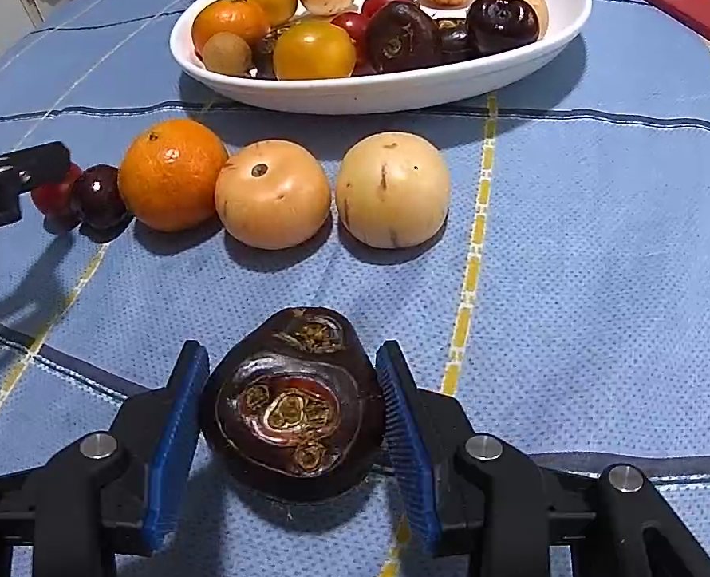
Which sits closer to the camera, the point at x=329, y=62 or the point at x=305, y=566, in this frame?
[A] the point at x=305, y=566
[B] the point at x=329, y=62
[A] the point at x=305, y=566

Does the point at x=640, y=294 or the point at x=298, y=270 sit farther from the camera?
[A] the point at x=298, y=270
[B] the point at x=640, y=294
[A] the point at x=298, y=270

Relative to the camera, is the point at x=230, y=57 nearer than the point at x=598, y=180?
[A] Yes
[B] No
[B] No

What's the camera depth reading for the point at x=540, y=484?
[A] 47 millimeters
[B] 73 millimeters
[B] 73 millimeters

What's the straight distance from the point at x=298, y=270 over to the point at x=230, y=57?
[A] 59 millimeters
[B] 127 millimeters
[B] 127 millimeters

